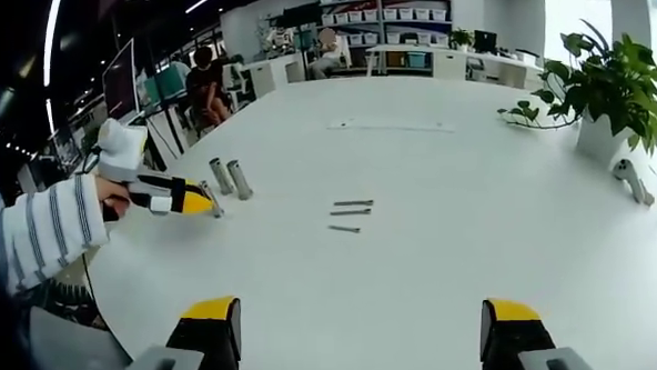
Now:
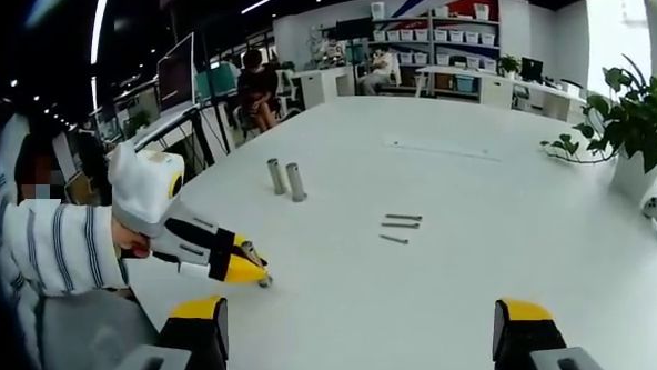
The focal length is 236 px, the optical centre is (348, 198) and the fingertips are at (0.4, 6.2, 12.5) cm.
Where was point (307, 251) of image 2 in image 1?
[257, 253]
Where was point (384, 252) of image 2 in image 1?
[336, 245]
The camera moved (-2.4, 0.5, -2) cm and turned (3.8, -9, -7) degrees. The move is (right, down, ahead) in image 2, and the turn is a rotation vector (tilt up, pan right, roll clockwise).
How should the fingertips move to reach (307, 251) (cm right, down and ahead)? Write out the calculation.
Match in image 1: (257, 253)
Lens distortion: too large to triangulate
Estimated depth ~ 30.0 cm
Right of the camera ~ -5.4 cm
Down from the camera ~ 6.9 cm
Offset = (right, down, depth) - fingertips = (-5.4, 6.9, 30.0) - (0.4, 6.2, 12.5) = (-5.8, 0.7, 17.5) cm
Between the fingers? no
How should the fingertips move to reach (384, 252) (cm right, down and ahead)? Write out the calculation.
Match in image 1: (336, 245)
Lens distortion: too large to triangulate
Estimated depth ~ 28.4 cm
Right of the camera ~ 4.4 cm
Down from the camera ~ 6.7 cm
Offset = (right, down, depth) - fingertips = (4.4, 6.7, 28.4) - (0.4, 6.2, 12.5) = (4.0, 0.5, 15.9) cm
Between the fingers? no
